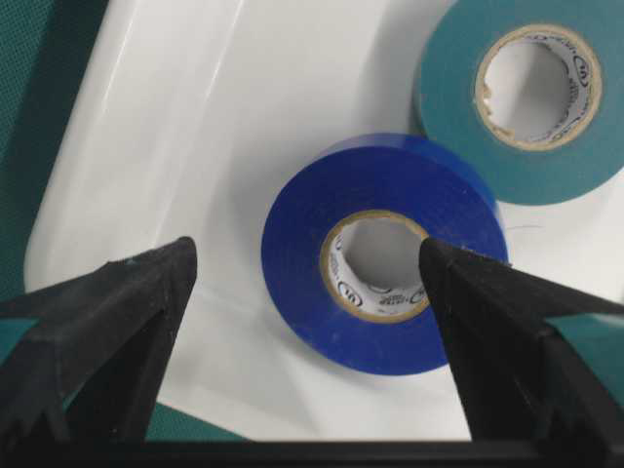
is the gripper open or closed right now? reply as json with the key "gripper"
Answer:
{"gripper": "open"}
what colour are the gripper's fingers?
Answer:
black
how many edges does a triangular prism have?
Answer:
nine edges
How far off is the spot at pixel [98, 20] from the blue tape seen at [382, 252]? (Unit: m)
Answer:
0.125 m
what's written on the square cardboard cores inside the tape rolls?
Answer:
the cores are round, not square
